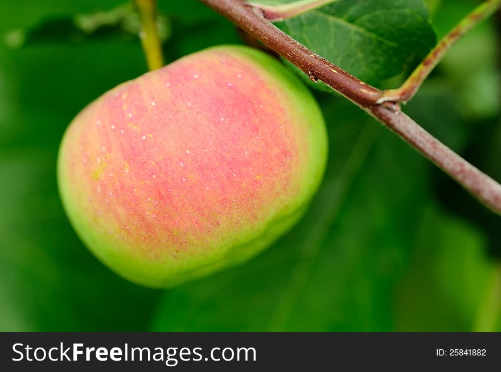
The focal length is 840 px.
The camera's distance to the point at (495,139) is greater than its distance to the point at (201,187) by 9.3cm.
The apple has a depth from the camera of 21.6cm.
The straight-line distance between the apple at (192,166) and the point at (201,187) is 0.6cm.
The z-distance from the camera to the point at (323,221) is 29.0cm.
